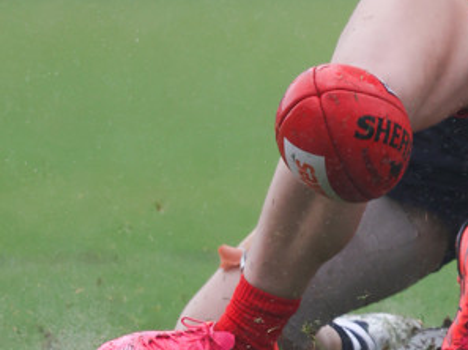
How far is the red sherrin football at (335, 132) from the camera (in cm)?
2222.2
